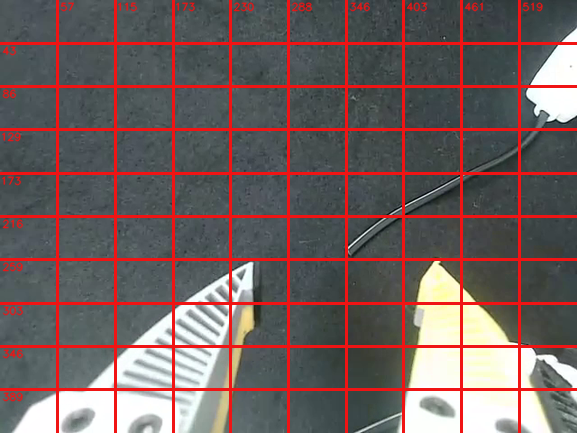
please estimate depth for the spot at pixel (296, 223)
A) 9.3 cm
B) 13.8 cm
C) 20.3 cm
C) 20.3 cm

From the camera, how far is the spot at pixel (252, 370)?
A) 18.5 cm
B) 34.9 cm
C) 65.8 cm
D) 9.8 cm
A) 18.5 cm

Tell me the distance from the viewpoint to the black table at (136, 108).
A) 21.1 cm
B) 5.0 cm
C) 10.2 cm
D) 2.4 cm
A) 21.1 cm

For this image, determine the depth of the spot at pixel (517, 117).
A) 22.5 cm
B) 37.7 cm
A) 22.5 cm

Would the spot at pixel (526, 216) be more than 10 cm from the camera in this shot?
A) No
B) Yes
B) Yes

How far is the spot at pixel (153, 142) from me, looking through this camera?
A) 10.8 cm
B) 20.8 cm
B) 20.8 cm

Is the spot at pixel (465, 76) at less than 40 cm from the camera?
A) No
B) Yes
B) Yes

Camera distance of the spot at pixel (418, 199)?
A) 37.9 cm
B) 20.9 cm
B) 20.9 cm

